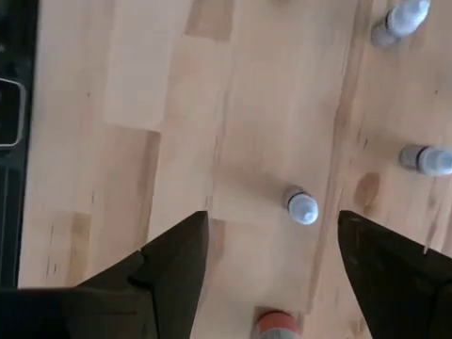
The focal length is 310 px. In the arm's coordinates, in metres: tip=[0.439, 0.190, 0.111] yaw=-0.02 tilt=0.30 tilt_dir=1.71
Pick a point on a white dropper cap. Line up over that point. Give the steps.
White dropper cap: pixel (302, 207)
Where the gripper would land: (270, 185)
Error right in the picture ≈ 0.019 m
Error up in the picture ≈ -0.010 m
Picture right, in the arm's axes = (cos(yaw), sin(yaw)) = (cos(-0.02), sin(-0.02)) = (1.000, -0.020)
Picture up, in the arm's axes = (-sin(yaw), cos(yaw)) = (0.020, 1.000)
Move = error right · picture right + error up · picture up = 0.019 · (1.000, -0.020) + (-0.010) · (0.020, 1.000) = (0.019, -0.010) m
Goal = tip + move = (0.439, 0.190) + (0.019, -0.010) = (0.458, 0.180) m
Length of the move = √(0.019² + (-0.010)²) = 0.021 m
Lined up to begin with (within 0.02 m)? 0.021 ≥ 0.02, so no
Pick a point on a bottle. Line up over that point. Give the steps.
Bottle: pixel (434, 161)
Where the gripper would land: (270, 185)
Error right in the picture ≈ 0.100 m
Error up in the picture ≈ 0.019 m
Picture right, in the arm's axes = (cos(yaw), sin(yaw)) = (cos(-0.02), sin(-0.02)) = (1.000, -0.020)
Picture up, in the arm's axes = (-sin(yaw), cos(yaw)) = (0.020, 1.000)
Move = error right · picture right + error up · picture up = 0.100 · (1.000, -0.020) + 0.019 · (0.020, 1.000) = (0.100, 0.017) m
Goal = tip + move = (0.439, 0.190) + (0.100, 0.017) = (0.539, 0.207) m
Length of the move = √(0.100² + 0.017²) = 0.101 m
Lined up to begin with (within 0.02 m)? 0.101 ≥ 0.02, so no
